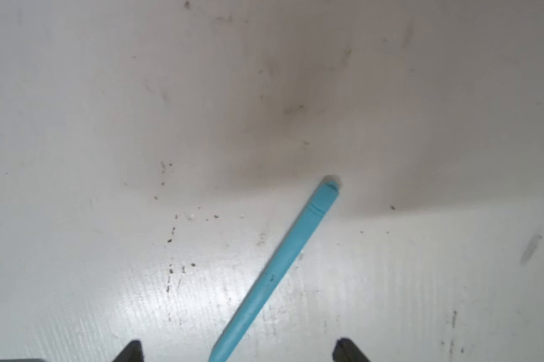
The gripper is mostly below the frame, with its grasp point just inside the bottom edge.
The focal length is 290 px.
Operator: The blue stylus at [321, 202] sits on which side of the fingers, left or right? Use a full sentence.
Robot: With the gripper as reference, the blue stylus at [321, 202] sits to the right.
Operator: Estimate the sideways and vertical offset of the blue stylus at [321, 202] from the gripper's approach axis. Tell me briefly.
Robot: Move the gripper 3.9 cm right and 3.0 cm up.
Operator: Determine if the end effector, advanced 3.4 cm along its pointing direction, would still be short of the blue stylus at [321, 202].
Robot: Yes
